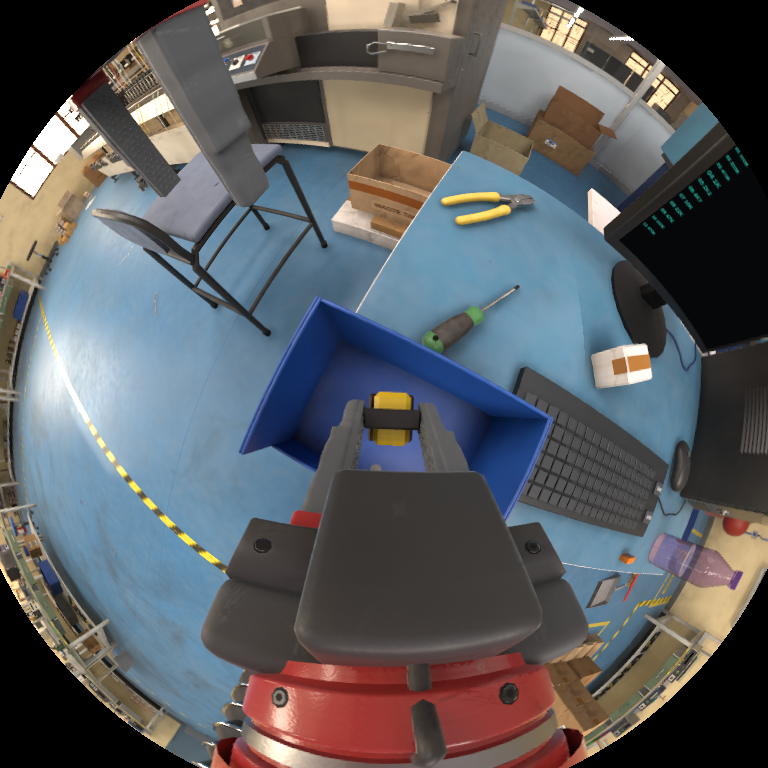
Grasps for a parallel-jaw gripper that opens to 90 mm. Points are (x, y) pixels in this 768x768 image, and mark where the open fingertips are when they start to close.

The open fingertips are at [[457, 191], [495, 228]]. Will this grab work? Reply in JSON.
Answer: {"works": true}

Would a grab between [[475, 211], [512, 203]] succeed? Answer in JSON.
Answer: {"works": false, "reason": "too_narrow"}

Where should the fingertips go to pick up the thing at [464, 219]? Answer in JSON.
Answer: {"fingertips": [[481, 189], [509, 226]]}

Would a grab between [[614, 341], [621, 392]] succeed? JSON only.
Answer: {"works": true}

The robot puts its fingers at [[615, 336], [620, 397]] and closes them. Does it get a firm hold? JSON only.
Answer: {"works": true}

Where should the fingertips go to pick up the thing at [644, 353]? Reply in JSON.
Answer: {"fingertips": [[619, 341], [627, 391]]}

